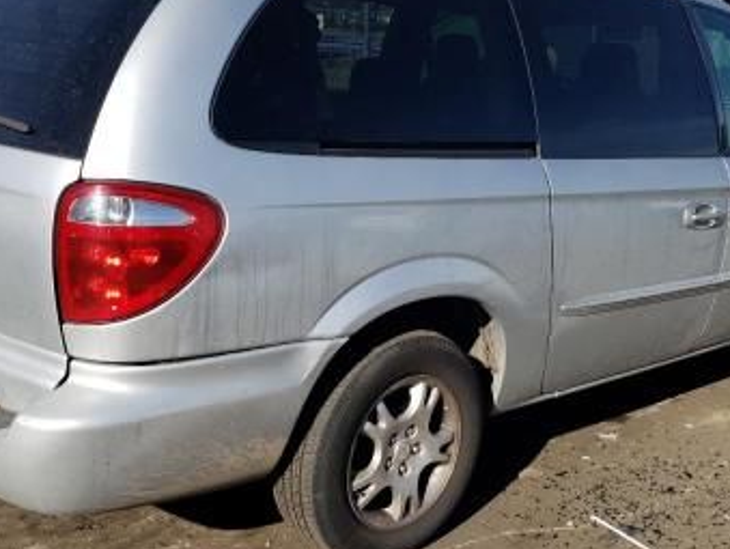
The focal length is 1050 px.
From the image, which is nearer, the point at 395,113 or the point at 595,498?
the point at 395,113

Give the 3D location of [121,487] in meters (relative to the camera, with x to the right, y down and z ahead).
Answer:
(-0.60, 0.53, 2.69)

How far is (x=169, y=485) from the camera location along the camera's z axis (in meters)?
2.76

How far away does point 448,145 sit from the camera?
125 inches

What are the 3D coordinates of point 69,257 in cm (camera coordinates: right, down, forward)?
(-70, -4, 255)

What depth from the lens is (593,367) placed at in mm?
3826

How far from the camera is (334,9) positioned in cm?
300

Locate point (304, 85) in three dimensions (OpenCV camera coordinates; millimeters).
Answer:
(-161, -512, 2848)

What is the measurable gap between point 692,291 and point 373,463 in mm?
1594

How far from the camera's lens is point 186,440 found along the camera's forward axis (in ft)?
8.87

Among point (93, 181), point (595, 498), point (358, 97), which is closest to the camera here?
point (93, 181)

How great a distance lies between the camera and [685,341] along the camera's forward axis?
166 inches

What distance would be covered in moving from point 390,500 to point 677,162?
5.45 ft

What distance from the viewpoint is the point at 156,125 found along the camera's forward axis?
257cm

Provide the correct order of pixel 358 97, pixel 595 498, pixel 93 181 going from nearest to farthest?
pixel 93 181 → pixel 358 97 → pixel 595 498

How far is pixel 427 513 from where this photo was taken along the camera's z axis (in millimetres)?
3374

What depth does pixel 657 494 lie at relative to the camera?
3.85m

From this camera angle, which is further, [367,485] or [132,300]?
[367,485]

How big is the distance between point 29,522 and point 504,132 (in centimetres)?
199

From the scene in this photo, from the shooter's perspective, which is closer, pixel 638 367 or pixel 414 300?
pixel 414 300

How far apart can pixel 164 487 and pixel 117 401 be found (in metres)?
0.30

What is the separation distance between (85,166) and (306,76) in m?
0.66

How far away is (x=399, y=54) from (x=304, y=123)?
1.59 feet
